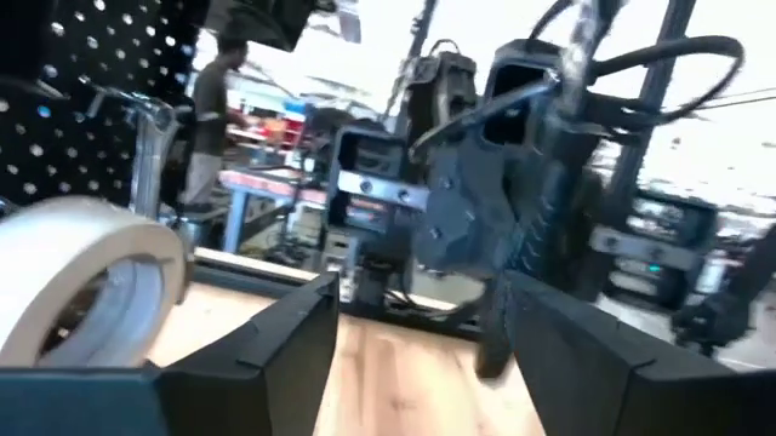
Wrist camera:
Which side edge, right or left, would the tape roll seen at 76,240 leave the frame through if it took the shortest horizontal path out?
left
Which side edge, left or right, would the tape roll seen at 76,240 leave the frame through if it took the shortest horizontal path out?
left
